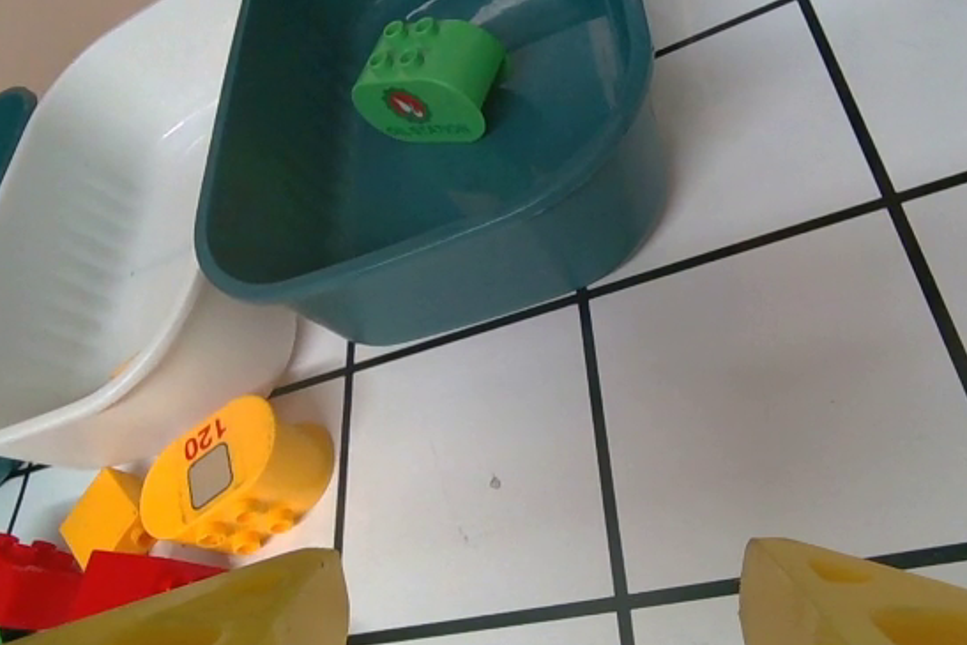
Q: Would rotating the camera to the right push the yellow rounded lego located at x=232, y=469 further from the centre of view?
A: Yes.
Q: If pixels are streamed from the bottom row upward, does the green lego located at x=428, y=80 arrive before the yellow rounded lego located at x=232, y=469?
A: No.
Q: Splitting the image with a vertical line between the yellow rounded lego located at x=232, y=469 and the green lego located at x=428, y=80, is the green lego located at x=428, y=80 in the left or right part?
A: Right.
Q: If the wrist turned the camera away from the white tray located at x=66, y=303, would it be turning left or right?
A: Right.
Q: Suppose the image is cut in two down the middle and only the right piece is saved. Is the part of the white tray located at x=66, y=303 in the saved piece?
A: No.
